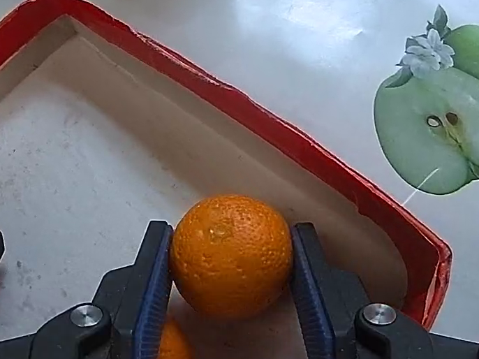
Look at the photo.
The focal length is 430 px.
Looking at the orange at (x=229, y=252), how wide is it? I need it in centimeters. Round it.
3
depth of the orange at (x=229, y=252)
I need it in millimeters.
101
